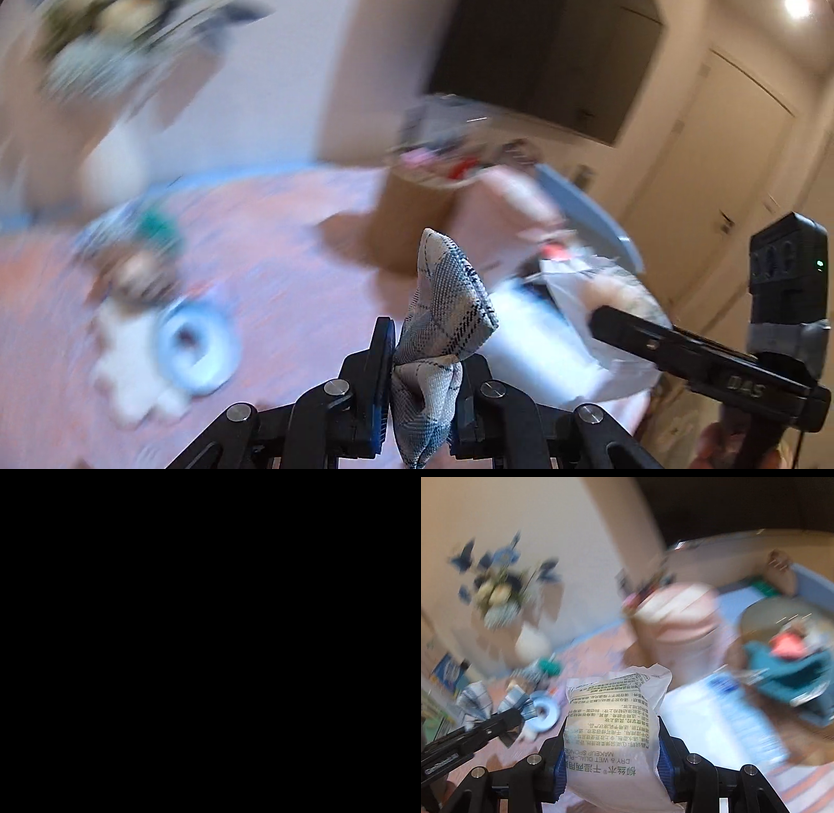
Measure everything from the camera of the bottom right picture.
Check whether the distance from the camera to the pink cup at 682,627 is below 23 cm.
Yes.

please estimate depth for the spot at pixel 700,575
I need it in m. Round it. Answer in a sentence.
The estimated depth of the spot at pixel 700,575 from the camera is 0.50 m.

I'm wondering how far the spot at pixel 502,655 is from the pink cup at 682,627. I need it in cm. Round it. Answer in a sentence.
The distance separating the pink cup at 682,627 and the spot at pixel 502,655 is roughly 63 cm.

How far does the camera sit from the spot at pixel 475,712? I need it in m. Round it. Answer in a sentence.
The distance from the camera to the spot at pixel 475,712 is 0.14 m.

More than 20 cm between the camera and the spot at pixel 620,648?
Yes.

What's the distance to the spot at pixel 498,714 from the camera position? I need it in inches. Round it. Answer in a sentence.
Relative to the camera, the spot at pixel 498,714 sits at a depth of 6 in.

